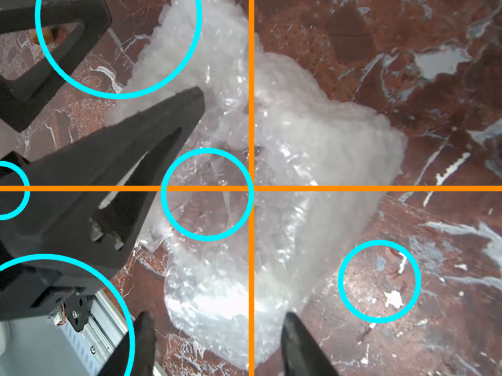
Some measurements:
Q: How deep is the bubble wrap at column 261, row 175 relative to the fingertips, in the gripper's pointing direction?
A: That'd be 3.3 cm.
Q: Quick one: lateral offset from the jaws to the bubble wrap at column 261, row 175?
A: It comes to 1.7 cm to the right.
